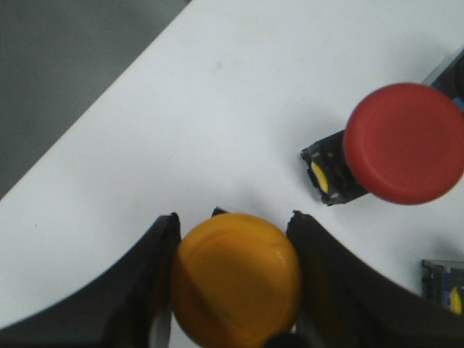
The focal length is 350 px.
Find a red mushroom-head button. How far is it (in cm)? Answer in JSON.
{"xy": [402, 142], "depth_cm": 11.1}
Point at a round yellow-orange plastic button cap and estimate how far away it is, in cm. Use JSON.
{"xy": [235, 278], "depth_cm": 10.1}
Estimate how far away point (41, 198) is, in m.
0.185
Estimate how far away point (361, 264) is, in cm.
8.8
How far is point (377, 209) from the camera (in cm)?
18.3
